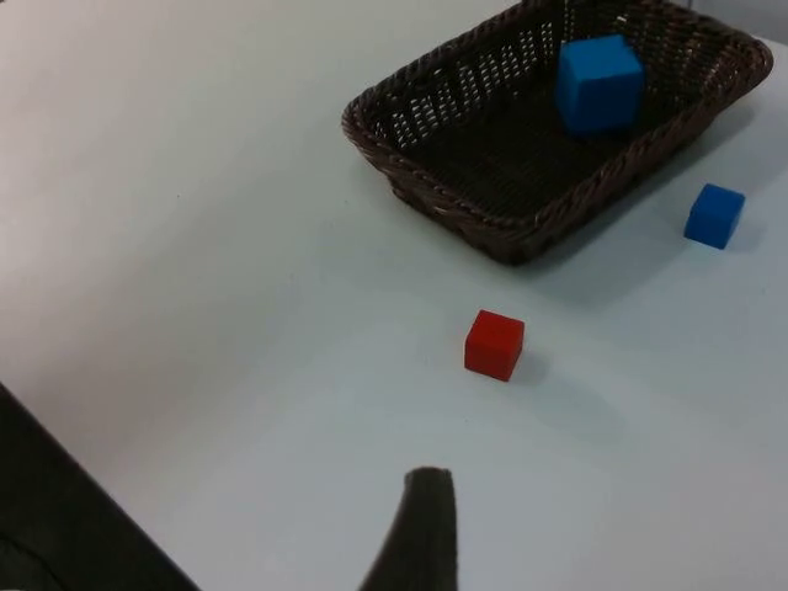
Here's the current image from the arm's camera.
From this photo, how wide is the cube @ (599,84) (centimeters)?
It measures about 6.5 cm.
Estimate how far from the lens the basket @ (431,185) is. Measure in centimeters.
I'd say 50.2 cm.
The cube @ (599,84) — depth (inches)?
Around 22.1 in.
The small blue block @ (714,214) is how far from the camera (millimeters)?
Depth: 514 mm.
